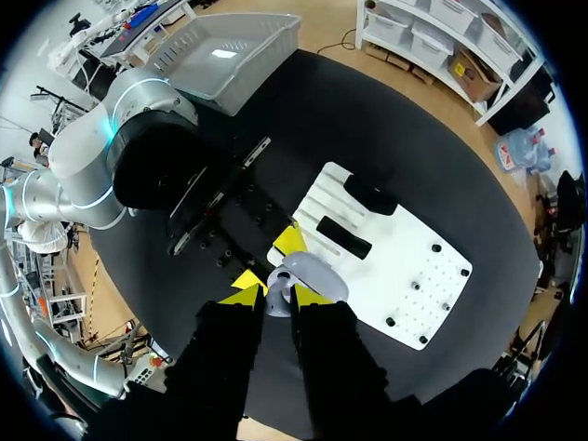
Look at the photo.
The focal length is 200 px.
How far does the spot at (304, 264) lie from the point of view of this shot?
A. 50.0cm
B. 23.8cm
C. 104.9cm
D. 11.3cm
Answer:
D
Give me the range from the camera to the spot at (220, 84).
A. 44.9cm
B. 30.0cm
Answer:
B
Work out how far the spot at (380, 298) is from the spot at (372, 274).
A. 5.4cm
B. 3.6cm
Answer:
B
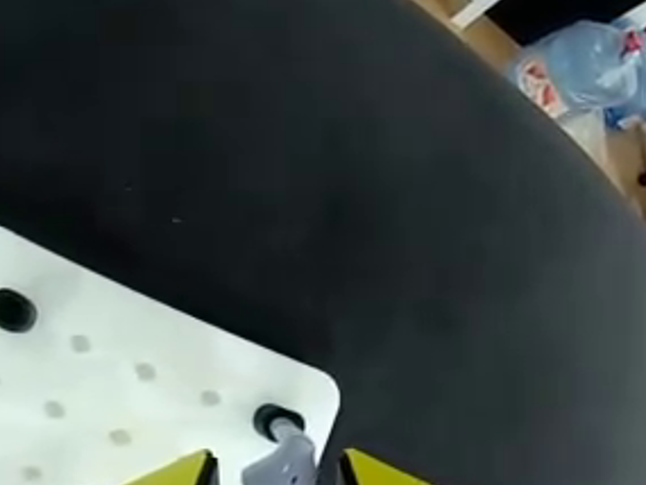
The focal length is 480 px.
How far does the spot at (166, 366) lie from the point of view of this shot?
A. 6.3cm
B. 24.3cm
C. 12.4cm
Answer:
C
Give me the range from the camera to the spot at (130, 10).
A. 15.0cm
B. 7.9cm
Answer:
A
Work out how far the spot at (264, 239) is from the spot at (166, 366).
A. 3.5cm
B. 5.2cm
C. 7.7cm
Answer:
B
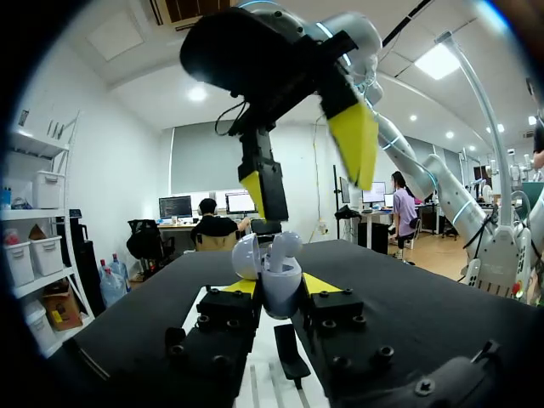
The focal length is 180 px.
How far does the spot at (173, 132) lie from the point of view of this shot?
A. 123.5cm
B. 1194.9cm
C. 560.8cm
D. 263.2cm
Answer:
D
Give me the range from the camera to the spot at (164, 191).
A. 262.0cm
B. 124.1cm
C. 58.8cm
Answer:
A
Work out how far the spot at (269, 325) is from the spot at (173, 132).
A. 202.5cm
B. 588.1cm
C. 345.1cm
Answer:
C
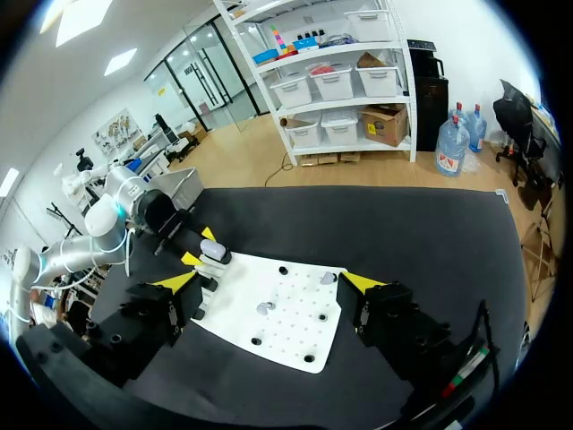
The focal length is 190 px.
How far does the spot at (197, 109) lie from the point of view of this shot?
A. 363.4cm
B. 599.4cm
C. 220.4cm
Answer:
A
Give me the range from the camera to the spot at (330, 156).
A. 164.8cm
B. 42.5cm
C. 83.7cm
Answer:
A
Work out how far the spot at (246, 107) is from the spot at (271, 243).
A. 517.3cm
B. 724.9cm
C. 369.1cm
Answer:
C
